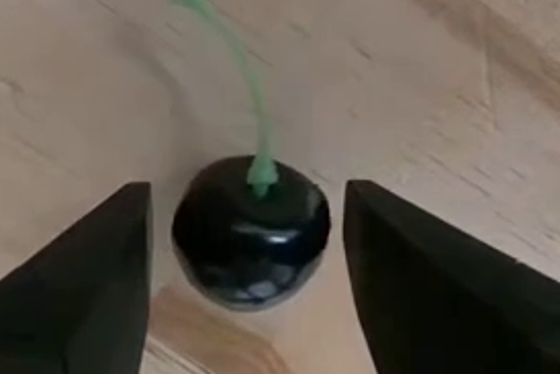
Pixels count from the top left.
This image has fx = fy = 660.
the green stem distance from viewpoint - 11 cm
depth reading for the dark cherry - 10 cm
